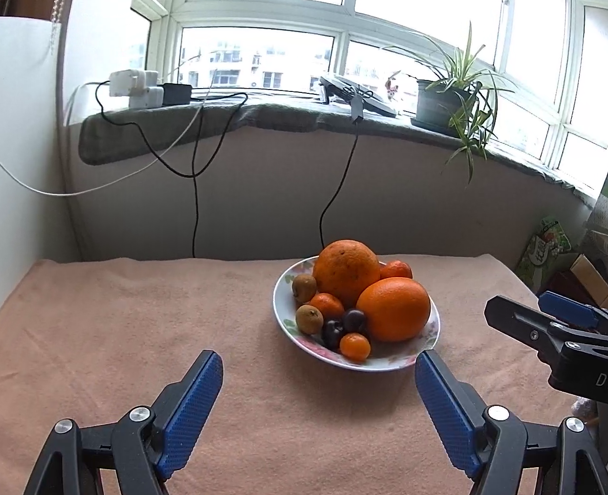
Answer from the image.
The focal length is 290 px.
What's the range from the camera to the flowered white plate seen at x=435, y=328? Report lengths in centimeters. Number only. 27.5
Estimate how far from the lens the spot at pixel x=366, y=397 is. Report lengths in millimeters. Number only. 230
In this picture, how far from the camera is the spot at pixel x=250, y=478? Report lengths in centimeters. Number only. 15.7
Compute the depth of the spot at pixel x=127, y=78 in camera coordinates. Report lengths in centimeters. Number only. 37.4
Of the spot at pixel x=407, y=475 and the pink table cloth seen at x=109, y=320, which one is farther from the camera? pink table cloth seen at x=109, y=320
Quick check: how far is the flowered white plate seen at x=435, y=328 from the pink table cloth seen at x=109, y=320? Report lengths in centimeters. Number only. 35.1
